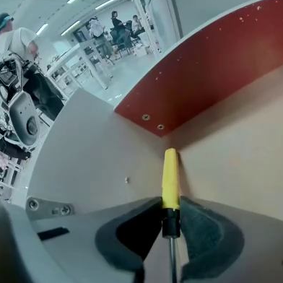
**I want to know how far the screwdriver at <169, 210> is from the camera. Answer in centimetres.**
About 9.5 cm from the camera.

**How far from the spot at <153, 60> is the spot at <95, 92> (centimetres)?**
approx 118.0 cm

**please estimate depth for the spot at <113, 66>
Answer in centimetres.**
Maybe 256.4 cm.

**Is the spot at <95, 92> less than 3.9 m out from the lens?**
yes

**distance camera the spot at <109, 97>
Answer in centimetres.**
Estimated at 151.8 cm.

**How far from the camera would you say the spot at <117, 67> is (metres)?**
That's 2.327 m.

